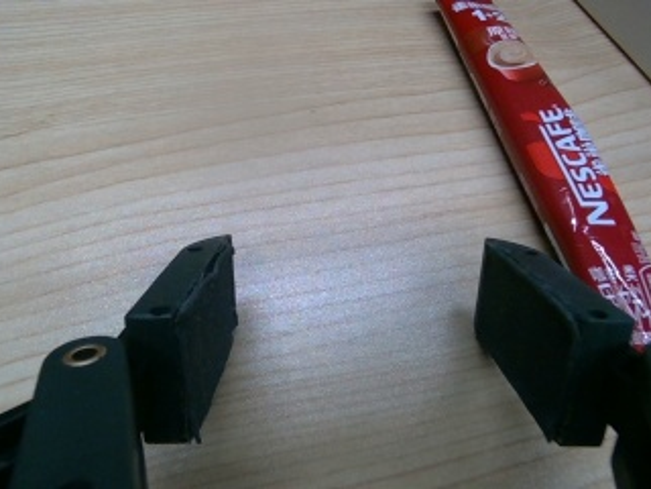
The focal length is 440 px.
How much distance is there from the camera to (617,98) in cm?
15.2

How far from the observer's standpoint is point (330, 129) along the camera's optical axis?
0.462 ft

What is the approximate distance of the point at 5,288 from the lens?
0.110m

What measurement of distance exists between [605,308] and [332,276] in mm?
63

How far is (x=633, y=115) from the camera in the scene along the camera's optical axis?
0.487ft

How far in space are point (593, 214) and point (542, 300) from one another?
0.053 meters

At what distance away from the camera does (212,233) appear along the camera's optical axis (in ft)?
0.395

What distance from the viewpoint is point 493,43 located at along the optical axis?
0.144 m

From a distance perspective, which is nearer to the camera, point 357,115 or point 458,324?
point 458,324

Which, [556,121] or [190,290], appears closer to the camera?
[190,290]

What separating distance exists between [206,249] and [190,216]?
0.040 m

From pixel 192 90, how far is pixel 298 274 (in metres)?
0.078

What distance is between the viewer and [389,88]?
15.1 cm

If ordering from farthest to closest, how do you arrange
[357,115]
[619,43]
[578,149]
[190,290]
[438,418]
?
[619,43] → [357,115] → [578,149] → [438,418] → [190,290]

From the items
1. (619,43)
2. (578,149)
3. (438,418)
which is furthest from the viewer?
(619,43)

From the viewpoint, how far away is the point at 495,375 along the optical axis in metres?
0.104

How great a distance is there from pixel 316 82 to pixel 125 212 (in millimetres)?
76

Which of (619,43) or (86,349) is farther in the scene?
(619,43)

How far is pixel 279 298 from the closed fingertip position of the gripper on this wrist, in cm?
2.0

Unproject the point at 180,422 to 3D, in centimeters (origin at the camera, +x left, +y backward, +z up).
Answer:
(2.3, -6.8, -2.8)

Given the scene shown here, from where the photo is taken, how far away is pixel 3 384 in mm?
99

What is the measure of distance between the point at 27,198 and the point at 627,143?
0.184 meters

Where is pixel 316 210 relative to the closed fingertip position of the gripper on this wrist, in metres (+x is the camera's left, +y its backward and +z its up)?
(0.010, -0.011, 0.017)

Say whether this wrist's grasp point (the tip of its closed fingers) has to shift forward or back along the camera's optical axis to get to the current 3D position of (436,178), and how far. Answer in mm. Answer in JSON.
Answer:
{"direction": "forward", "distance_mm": 19}

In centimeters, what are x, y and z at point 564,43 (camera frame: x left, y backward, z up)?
(-9.0, -16.7, 7.5)

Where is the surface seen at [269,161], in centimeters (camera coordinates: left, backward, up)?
(1.7, -13.3, 2.5)

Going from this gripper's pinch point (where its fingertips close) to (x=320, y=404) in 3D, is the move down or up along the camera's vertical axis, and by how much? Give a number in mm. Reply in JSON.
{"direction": "down", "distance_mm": 28}
